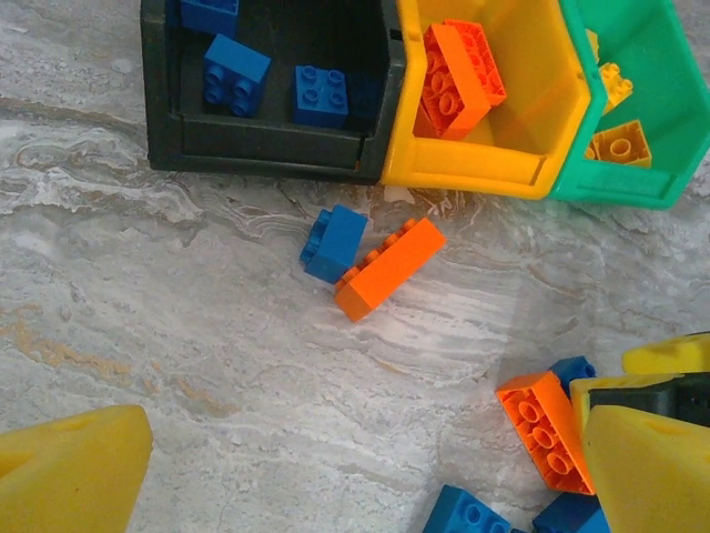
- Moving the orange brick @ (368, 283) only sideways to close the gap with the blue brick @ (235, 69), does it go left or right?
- Left
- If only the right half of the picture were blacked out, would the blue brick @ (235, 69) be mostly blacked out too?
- No
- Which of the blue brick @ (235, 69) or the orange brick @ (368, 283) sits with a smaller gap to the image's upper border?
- The blue brick
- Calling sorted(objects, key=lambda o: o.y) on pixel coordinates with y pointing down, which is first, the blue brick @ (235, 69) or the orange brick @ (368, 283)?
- The blue brick
